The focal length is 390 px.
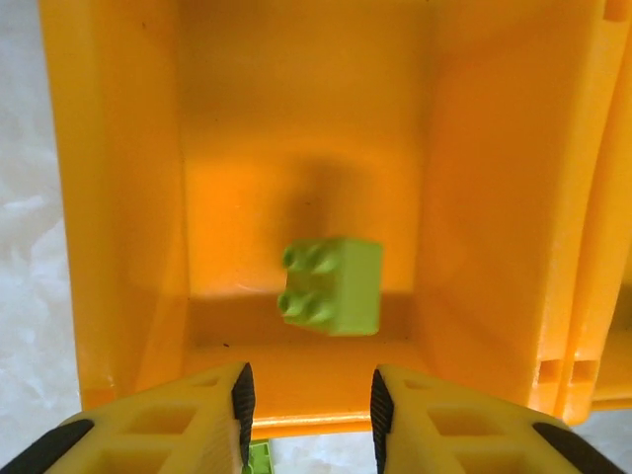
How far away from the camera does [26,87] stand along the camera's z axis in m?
0.139

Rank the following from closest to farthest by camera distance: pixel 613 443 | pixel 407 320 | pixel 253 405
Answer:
1. pixel 253 405
2. pixel 407 320
3. pixel 613 443

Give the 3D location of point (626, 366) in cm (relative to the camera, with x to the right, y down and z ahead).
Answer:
(13.7, 5.5, 16.6)

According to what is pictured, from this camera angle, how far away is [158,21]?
0.113 meters

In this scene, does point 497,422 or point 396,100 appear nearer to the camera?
point 497,422

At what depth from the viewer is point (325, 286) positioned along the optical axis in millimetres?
138

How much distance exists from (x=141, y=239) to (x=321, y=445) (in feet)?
0.482

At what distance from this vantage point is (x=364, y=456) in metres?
0.199

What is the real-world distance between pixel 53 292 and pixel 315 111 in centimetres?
12.9

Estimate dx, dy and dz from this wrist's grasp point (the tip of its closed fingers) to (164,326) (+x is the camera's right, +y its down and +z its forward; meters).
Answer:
(-0.048, -0.006, 0.032)

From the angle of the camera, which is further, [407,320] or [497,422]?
[407,320]

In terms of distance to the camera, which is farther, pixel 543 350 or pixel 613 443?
pixel 613 443

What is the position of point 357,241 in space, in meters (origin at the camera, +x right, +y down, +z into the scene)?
(0.017, 0.000, 0.134)

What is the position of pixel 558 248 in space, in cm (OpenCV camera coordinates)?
(6.2, 0.2, 9.6)

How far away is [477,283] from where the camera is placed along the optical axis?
5.03 inches

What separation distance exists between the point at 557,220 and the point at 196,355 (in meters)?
0.141

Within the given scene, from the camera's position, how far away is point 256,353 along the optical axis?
6.74 inches

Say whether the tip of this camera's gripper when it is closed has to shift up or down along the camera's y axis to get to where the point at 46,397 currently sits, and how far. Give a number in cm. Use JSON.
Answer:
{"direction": "down", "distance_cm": 3.4}

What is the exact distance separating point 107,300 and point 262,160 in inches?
3.40

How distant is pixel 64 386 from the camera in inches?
6.60

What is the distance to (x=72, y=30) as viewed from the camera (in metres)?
0.070

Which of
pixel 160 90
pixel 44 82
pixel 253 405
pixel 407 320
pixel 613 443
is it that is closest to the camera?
pixel 253 405

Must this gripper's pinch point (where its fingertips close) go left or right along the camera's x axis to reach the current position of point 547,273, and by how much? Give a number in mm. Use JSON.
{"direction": "right", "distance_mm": 60}

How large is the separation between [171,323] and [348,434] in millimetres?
114

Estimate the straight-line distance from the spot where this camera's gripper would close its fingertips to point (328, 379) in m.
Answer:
0.065

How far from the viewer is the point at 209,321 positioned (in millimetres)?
168

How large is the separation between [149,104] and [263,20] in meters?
0.062
